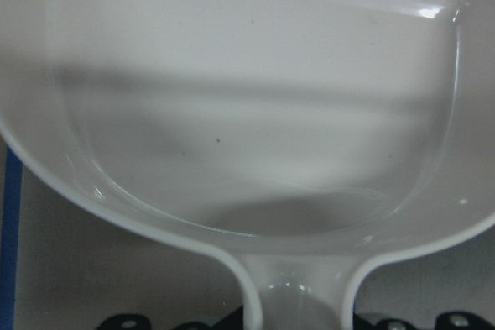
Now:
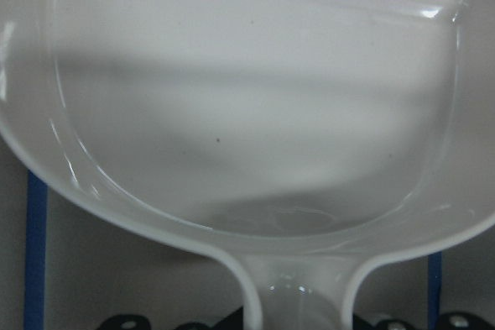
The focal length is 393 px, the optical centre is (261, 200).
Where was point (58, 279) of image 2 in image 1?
[30, 209]
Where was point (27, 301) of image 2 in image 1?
[4, 226]
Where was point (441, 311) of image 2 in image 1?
hidden
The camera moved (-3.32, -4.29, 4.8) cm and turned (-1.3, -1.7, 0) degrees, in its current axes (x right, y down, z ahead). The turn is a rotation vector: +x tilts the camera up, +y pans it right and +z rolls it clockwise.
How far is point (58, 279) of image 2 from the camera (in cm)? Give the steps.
Same point in image 1: (30, 209)
Lens distortion: small
Without the rotation = (30, 209) rotated by (1.3, 1.7, 0) degrees = (45, 200)
Shift in y = 200 - 279 = -79 px
Pixels from centre = 200 - 200 = 0 px
Depth = (focal length * move down - pixels from centre * move ahead) / shift = (393 * (-4.29) - 0 * 4.8) / (-79) = (-1685.97 - 0) / (-79) = -1685.97 / (-79) = 21.3 cm
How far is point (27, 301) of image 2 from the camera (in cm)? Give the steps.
Same point in image 1: (4, 226)
Lens distortion: small
Without the rotation = (4, 226) rotated by (1.3, 1.7, 0) degrees = (21, 217)
Shift in y = 217 - 301 = -84 px
Pixels from centre = 217 - 200 = 17 px
Depth = (focal length * move down - pixels from centre * move ahead) / shift = (393 * (-4.29) - 17 * 4.8) / (-84) = (-1685.97 - 81.6) / (-84) = -1767.57 / (-84) = 21.0 cm
